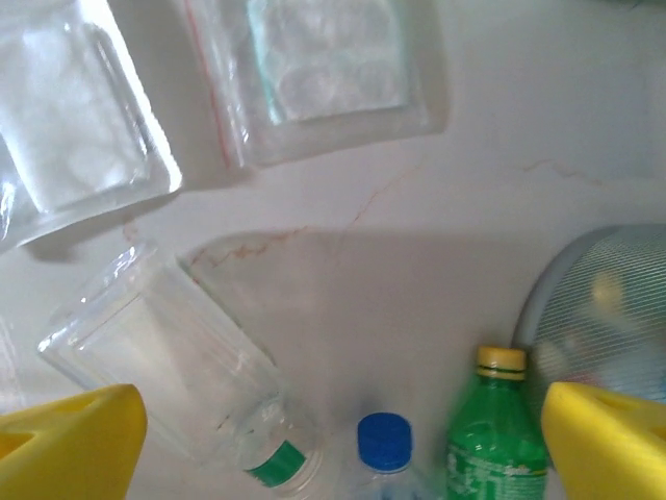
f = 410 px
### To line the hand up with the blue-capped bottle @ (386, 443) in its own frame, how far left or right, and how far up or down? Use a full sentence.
In the tool frame, pointing the fingers straight at the blue-capped bottle @ (386, 443) calls for a shift of 2.7 centimeters right and 12.4 centimeters down.

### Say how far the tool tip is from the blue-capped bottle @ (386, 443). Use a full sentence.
Measured from the fingertips, the blue-capped bottle @ (386, 443) is 15.5 centimeters away.

